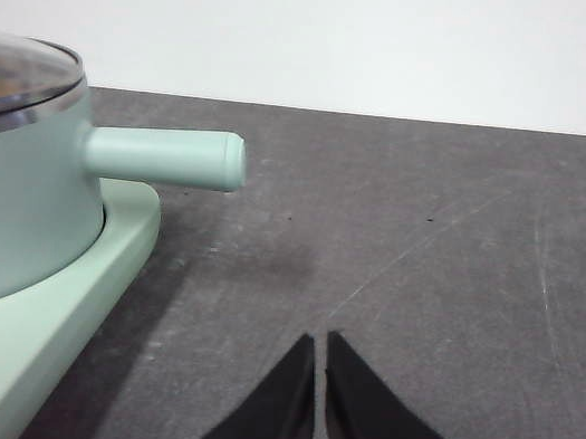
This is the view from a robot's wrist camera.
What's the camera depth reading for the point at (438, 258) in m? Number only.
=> 0.398
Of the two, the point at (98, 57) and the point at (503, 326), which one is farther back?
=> point at (98, 57)
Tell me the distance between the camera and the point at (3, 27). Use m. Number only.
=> 0.739
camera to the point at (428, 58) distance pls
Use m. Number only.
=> 0.663
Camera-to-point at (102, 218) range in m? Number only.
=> 0.308
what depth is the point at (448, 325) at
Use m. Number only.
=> 0.329
